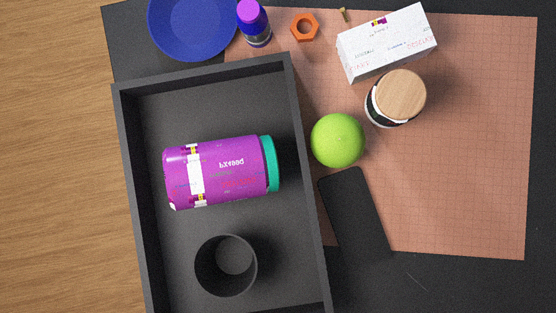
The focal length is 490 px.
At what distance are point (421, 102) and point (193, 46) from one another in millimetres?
358

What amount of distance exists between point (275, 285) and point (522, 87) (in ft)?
1.566

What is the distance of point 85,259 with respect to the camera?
150.0 centimetres

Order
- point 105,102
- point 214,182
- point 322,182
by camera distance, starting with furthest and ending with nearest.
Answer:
point 105,102
point 322,182
point 214,182

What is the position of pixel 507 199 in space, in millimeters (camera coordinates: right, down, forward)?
(342, 63, 728)

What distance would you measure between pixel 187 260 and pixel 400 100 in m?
0.400

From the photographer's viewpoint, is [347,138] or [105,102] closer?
[347,138]

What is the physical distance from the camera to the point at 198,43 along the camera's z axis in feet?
2.500

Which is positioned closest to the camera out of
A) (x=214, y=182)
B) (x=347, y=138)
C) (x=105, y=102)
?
(x=214, y=182)

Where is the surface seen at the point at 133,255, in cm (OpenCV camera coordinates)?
(-44.2, 30.2, 149.0)

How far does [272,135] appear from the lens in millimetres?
752

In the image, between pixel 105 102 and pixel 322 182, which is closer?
pixel 322 182

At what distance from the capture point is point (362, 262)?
2.406 feet

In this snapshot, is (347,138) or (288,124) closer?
(347,138)

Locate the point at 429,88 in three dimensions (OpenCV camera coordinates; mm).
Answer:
(229, -103, 739)

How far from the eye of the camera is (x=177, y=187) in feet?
2.051

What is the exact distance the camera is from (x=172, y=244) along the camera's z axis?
0.760 m

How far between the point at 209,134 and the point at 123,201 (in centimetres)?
84.0

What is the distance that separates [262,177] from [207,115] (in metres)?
0.172

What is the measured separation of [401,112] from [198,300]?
0.418 m

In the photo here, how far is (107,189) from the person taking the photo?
1.499 m

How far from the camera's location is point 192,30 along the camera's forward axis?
0.763 meters

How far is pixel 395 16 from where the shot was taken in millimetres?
672
